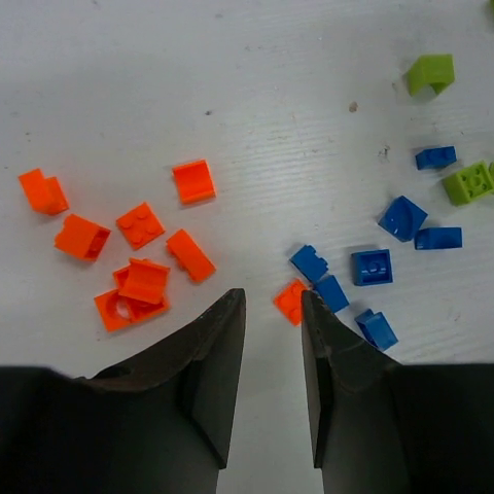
The orange brick located at (139, 225) is located 7.6 cm from the end effector's fingertips.
The blue lego located at (404, 216) is located 8.1 cm from the end effector's fingertips.
The blue brick located at (431, 239) is located 8.1 cm from the end effector's fingertips.
